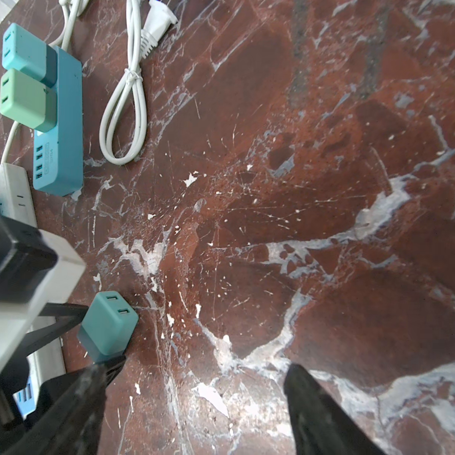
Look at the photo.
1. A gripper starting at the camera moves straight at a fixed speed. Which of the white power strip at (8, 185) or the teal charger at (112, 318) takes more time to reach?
The white power strip
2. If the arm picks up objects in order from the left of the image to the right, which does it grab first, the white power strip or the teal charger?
The white power strip
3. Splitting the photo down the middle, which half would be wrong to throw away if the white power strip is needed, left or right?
Left
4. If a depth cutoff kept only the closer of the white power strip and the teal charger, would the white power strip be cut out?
Yes
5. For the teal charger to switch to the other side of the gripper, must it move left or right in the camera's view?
Right
